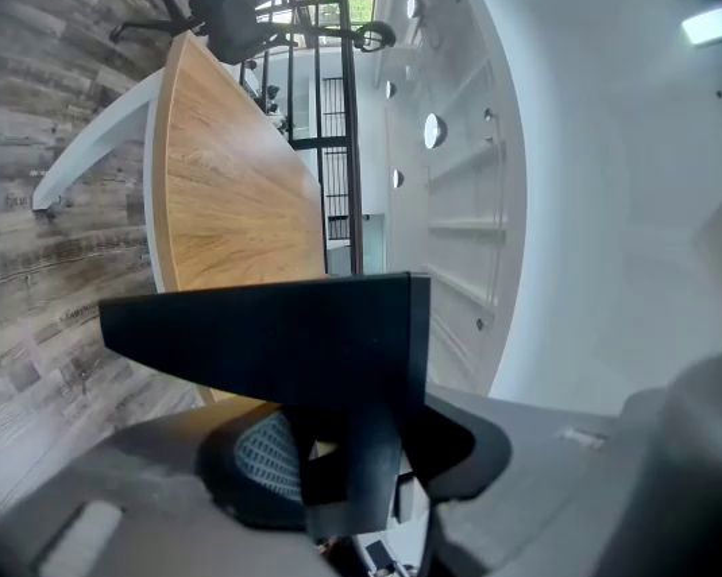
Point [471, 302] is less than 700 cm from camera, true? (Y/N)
Y
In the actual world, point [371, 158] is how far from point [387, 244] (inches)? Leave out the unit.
102.5
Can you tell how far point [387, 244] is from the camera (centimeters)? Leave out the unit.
606.5
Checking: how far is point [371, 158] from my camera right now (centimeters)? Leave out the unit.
523.4
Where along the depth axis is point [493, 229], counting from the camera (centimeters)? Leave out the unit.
336.6
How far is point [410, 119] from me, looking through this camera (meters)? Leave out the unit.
4.412
